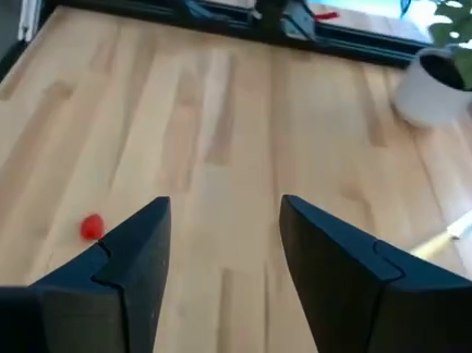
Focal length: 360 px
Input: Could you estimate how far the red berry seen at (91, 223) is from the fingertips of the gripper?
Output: 0.280 meters
